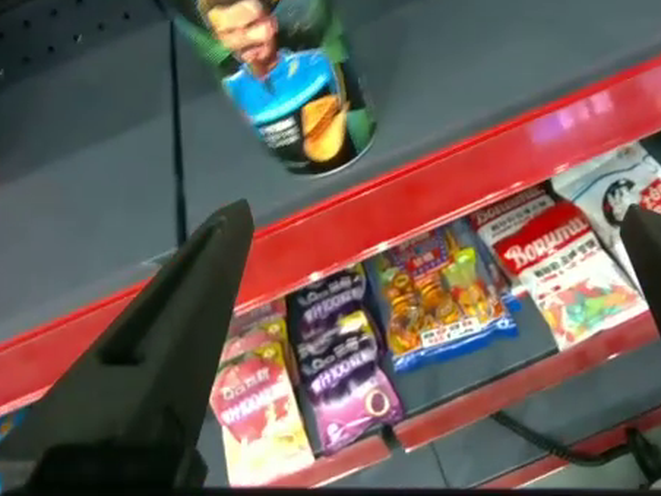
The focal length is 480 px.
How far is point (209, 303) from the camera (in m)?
0.100
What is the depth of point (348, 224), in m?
0.261
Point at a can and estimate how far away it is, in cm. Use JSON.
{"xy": [256, 21], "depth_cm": 19.4}
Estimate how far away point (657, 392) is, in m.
0.915
